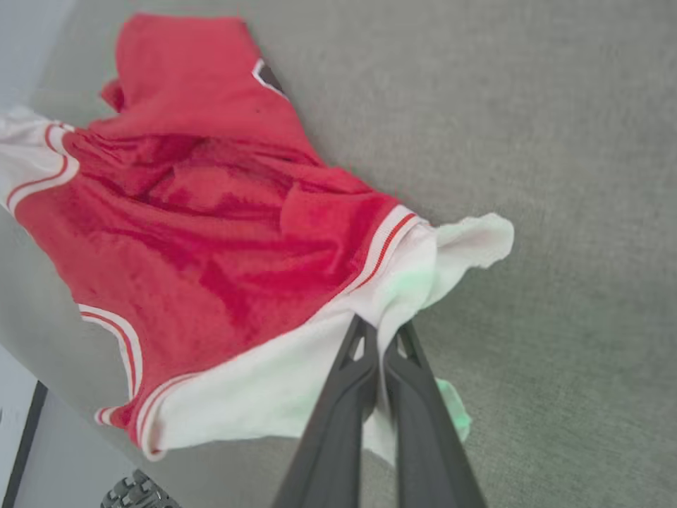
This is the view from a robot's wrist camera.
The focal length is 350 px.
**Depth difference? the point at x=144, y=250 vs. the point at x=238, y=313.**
1.2 inches.

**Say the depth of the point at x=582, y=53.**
6.6 inches or so.

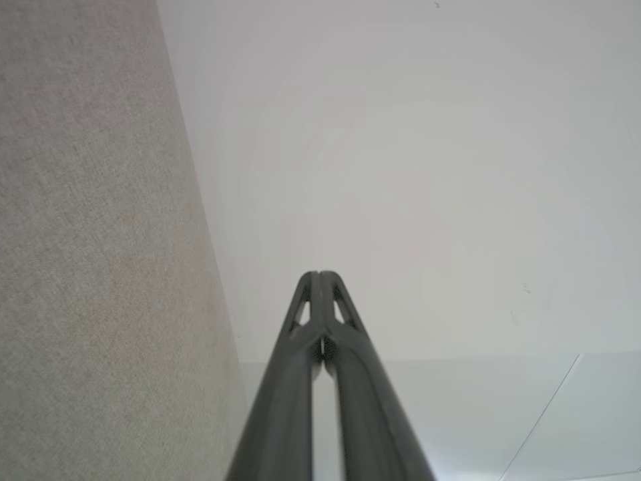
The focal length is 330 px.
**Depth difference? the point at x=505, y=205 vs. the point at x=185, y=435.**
10.1 inches.

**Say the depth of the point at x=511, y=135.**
18.4 inches or so.

